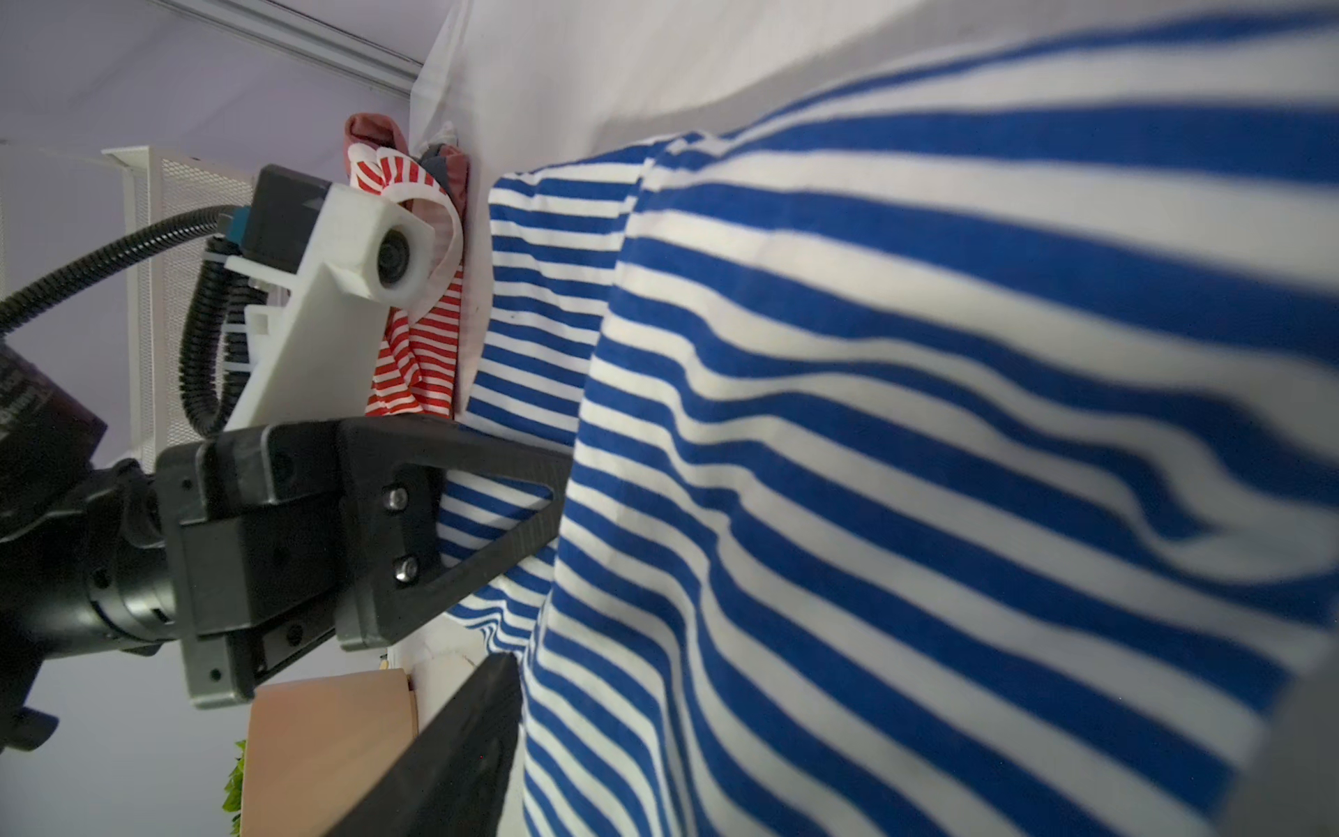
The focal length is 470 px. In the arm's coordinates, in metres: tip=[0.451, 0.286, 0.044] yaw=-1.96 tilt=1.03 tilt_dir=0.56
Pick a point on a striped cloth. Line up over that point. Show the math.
Striped cloth: at (858, 678)
Spot straight below the gripper: (680, 665)
Error right in the picture ≈ 0.036 m
Error up in the picture ≈ 0.009 m (measured parallel to the ground, though from here the point appears below the landing spot)
Picture right, in the arm's axes = (cos(yaw), sin(yaw)) = (cos(-1.96), sin(-1.96)) = (-0.379, -0.925)
Picture up, in the arm's axes = (-sin(yaw), cos(yaw)) = (0.925, -0.379)
Move = error right × picture right + error up × picture up = 0.036 × (-0.379, -0.925) + 0.009 × (0.925, -0.379) = (-0.005, -0.037) m
New position = tip + move = (0.451, 0.286) + (-0.005, -0.037) = (0.446, 0.249) m
Distance to move = √((-0.005)² + (-0.037)²) = 0.037 m
Lined up to begin with (within 0.02 m)? 0.037 ≥ 0.02, so no
